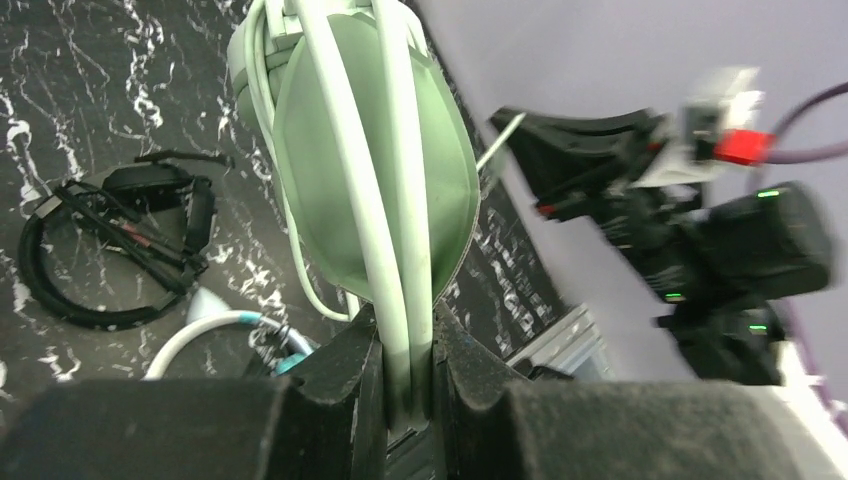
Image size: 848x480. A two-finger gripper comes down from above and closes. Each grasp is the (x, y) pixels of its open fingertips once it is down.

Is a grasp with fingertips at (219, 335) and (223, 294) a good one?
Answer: Yes

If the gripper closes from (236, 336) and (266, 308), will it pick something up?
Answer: Yes

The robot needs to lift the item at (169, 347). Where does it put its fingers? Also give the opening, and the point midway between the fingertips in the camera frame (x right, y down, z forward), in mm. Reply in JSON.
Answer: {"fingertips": [[227, 296], [228, 334]], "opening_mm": 45, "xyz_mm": [-224, 84, 512]}

